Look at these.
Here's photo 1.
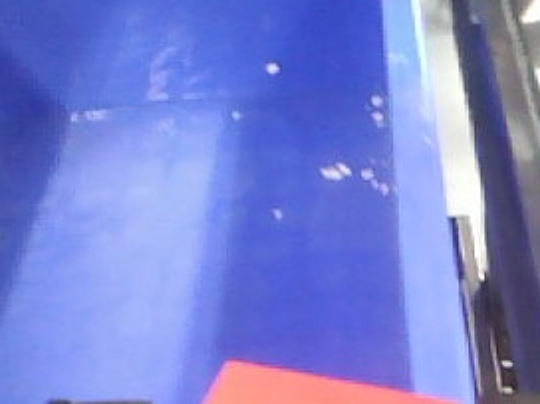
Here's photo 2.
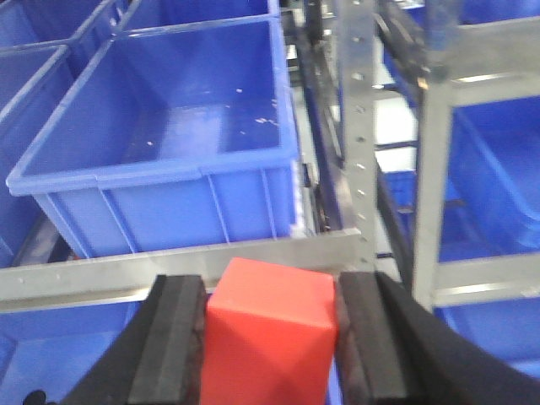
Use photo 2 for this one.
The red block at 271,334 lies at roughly 9.8 cm from the camera.
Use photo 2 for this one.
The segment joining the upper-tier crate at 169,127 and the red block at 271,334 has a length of 84.6 cm.
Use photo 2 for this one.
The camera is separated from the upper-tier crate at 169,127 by 89.9 cm.
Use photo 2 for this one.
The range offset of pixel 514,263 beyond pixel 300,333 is 59.8 cm.
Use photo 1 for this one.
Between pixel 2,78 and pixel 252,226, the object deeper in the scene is pixel 2,78.
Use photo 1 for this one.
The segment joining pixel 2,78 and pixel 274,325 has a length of 30.4 cm.
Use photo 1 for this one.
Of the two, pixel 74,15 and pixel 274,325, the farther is pixel 74,15.
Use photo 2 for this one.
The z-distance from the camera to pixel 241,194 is 53.5 cm.
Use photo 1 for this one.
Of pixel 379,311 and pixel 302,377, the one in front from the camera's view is pixel 302,377.
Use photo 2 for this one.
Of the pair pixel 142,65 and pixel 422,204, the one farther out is pixel 142,65.
